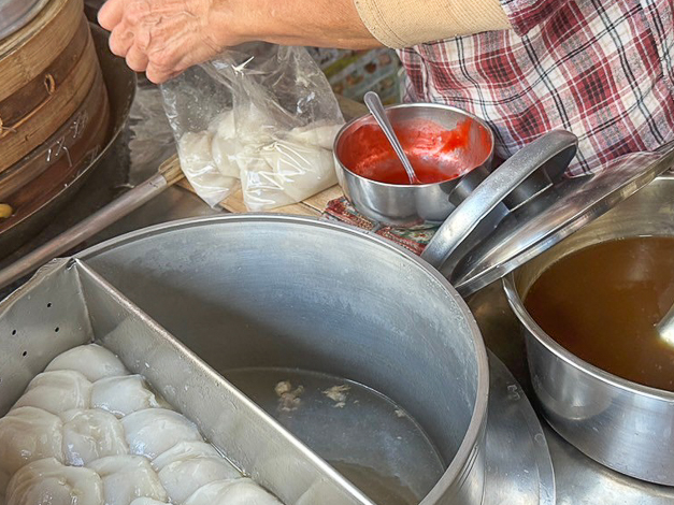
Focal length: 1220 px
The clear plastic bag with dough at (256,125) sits 47.2 in from the camera.
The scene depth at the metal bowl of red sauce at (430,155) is 47.3 in.
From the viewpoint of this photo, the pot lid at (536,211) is 39.4 in away.
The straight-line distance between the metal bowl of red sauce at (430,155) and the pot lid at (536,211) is 8.9 in.
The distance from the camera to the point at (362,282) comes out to 38.8 in.
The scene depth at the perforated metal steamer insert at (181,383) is 36.5 in.
